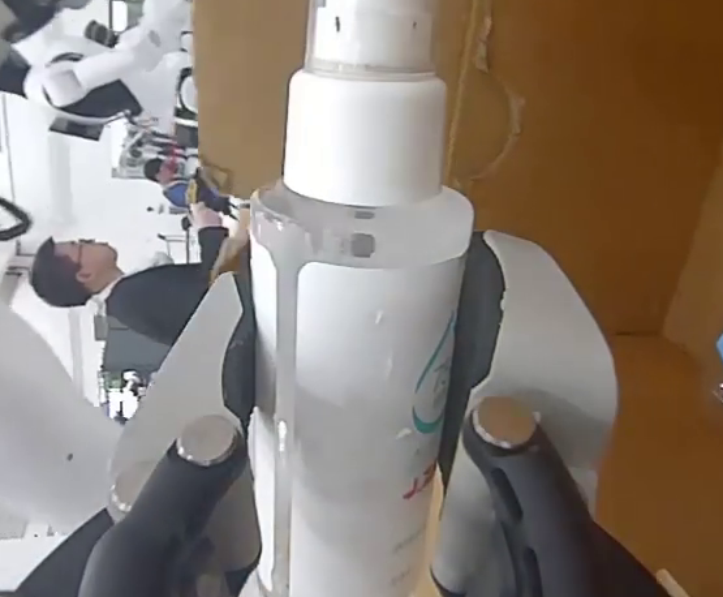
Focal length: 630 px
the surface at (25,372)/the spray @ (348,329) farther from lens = surface at (25,372)
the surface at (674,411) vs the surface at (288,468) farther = surface at (674,411)
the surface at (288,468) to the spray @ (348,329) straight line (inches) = 1.4
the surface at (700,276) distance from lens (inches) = 12.9
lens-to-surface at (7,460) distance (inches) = 14.5
